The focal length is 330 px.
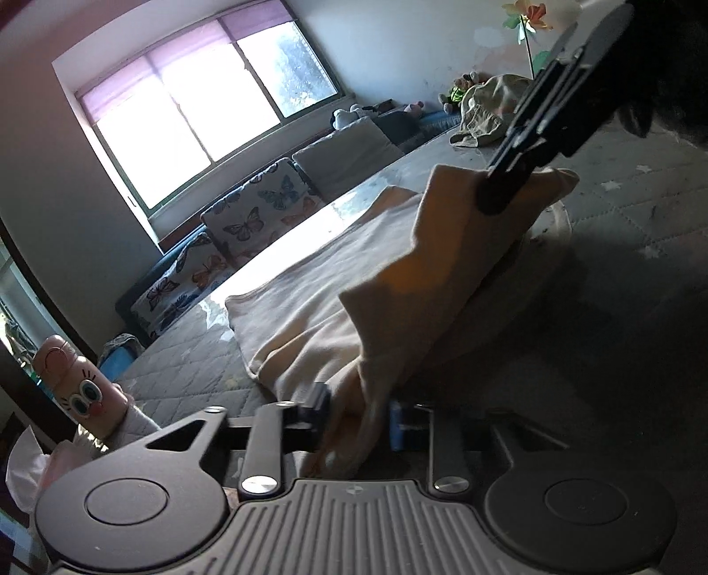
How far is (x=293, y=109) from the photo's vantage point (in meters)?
2.466

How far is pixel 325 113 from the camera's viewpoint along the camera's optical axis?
2.501 m

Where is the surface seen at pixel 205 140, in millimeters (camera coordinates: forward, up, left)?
(2209, 1386, 1234)

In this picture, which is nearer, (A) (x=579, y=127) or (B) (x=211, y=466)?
(B) (x=211, y=466)

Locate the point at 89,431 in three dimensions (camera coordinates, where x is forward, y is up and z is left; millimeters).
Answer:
(310, -160, 360)

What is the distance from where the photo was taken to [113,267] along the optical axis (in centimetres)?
154.1

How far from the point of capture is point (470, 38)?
1348 millimetres

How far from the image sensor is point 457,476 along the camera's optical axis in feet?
0.208

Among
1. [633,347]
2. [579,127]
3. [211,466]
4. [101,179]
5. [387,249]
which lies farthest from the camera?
[101,179]

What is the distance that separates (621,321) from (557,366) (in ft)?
0.155

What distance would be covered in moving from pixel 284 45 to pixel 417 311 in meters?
3.240

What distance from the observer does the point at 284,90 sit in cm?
237.5

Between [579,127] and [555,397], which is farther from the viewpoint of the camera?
[555,397]

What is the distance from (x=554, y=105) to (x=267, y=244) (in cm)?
170.1

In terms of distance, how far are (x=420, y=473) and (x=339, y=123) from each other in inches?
90.24

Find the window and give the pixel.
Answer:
[208,102]

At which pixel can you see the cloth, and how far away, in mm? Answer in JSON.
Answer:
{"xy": [398, 283], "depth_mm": 156}

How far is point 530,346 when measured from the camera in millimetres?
158

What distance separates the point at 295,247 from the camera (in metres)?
0.500
